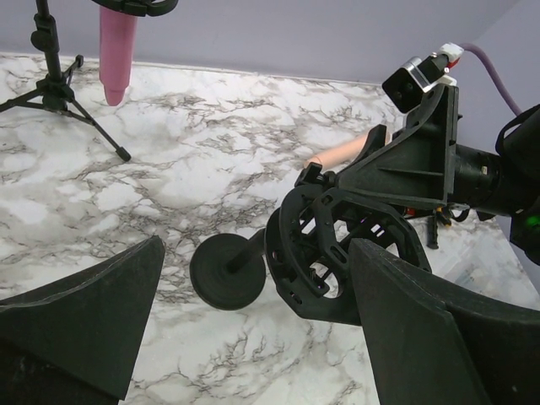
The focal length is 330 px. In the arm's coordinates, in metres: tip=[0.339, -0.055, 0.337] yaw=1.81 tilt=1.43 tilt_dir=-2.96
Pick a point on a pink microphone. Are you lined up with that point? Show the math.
Pink microphone: at (116, 25)
Going straight down, the gripper lands at: (165, 345)
Offset right in the image ≈ -0.113 m
Offset up in the image ≈ 0.244 m
Image right, in the arm's axes = (cos(yaw), sin(yaw)) = (cos(1.81), sin(1.81)) = (-0.237, 0.972)
Image up, in the arm's axes = (-sin(yaw), cos(yaw)) = (-0.972, -0.237)
Move = offset right × image right + offset up × image up = -0.113 × (-0.237, 0.972) + 0.244 × (-0.972, -0.237) = (-0.210, -0.168) m
Target = tip + move = (0.339, -0.055) + (-0.210, -0.168) = (0.129, -0.223) m
Distance to move = √((-0.210)² + (-0.168)²) = 0.269 m
Lined up (within 0.02 m)? 0.269 ≥ 0.02, so no
